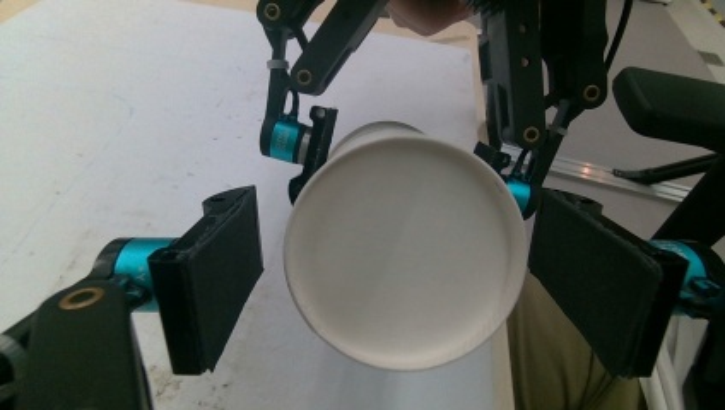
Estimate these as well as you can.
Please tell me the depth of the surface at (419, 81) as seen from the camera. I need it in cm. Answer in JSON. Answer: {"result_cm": 39.0}
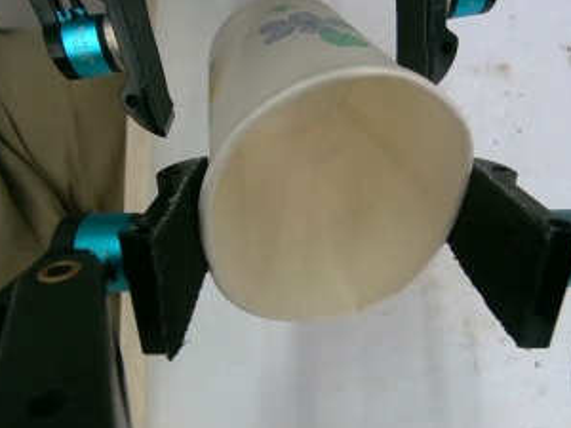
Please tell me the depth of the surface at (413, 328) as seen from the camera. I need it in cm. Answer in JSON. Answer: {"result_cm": 21.2}
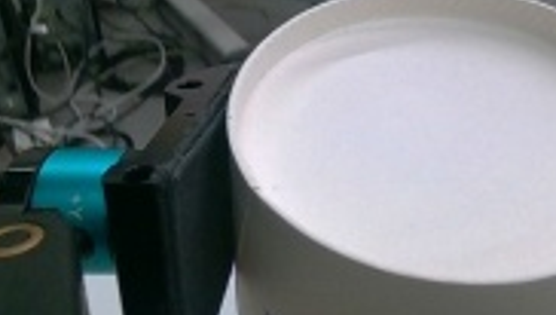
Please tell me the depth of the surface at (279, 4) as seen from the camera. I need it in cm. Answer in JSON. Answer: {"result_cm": 193.0}
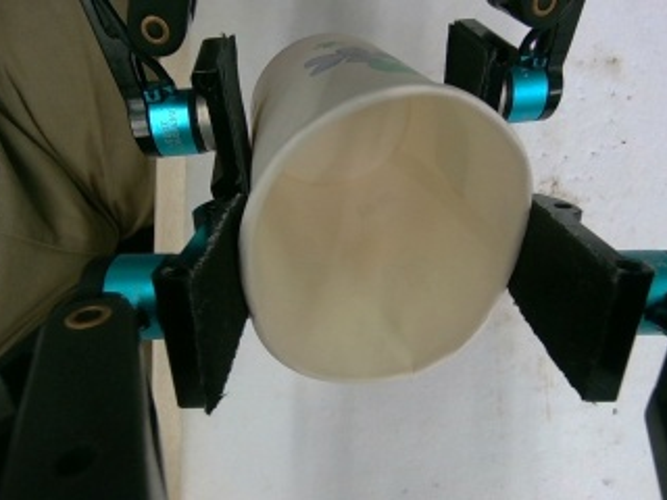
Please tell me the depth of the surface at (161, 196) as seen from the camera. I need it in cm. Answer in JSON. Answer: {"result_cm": 20.8}
